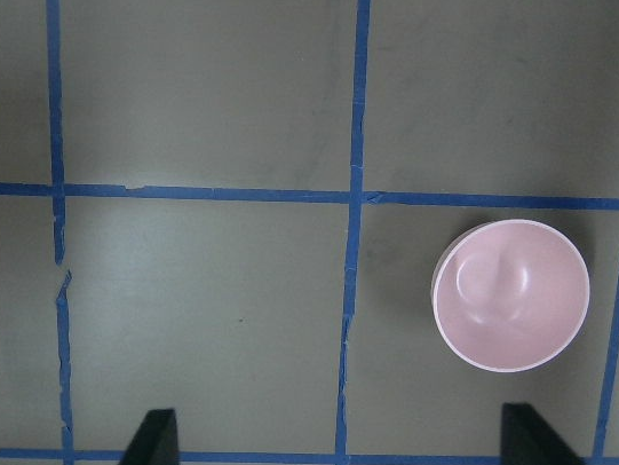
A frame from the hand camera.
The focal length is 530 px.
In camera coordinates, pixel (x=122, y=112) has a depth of 420 mm.
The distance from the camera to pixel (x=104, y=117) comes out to 420 mm.
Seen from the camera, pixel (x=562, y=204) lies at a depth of 452 mm.
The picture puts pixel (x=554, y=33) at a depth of 425 mm.
